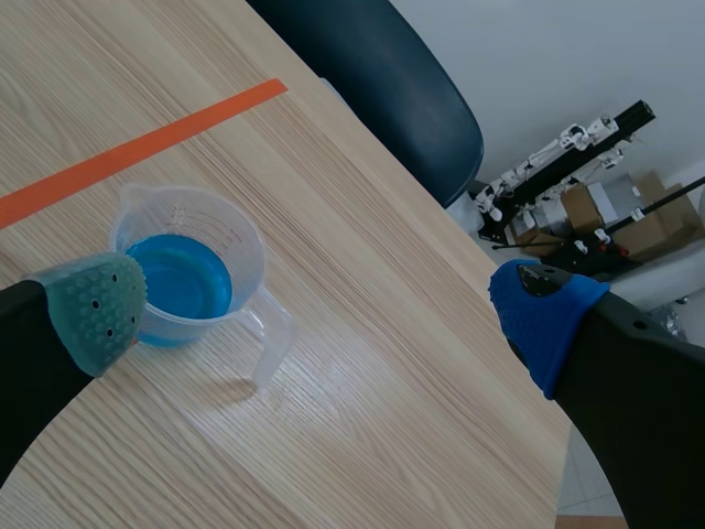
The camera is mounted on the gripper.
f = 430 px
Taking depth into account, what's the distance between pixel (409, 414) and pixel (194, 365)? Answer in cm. 20.4 cm.
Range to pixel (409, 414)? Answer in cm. 40.9 cm.
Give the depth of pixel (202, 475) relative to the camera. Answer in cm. 29.0 cm.
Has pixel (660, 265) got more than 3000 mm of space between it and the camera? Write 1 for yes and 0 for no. 0
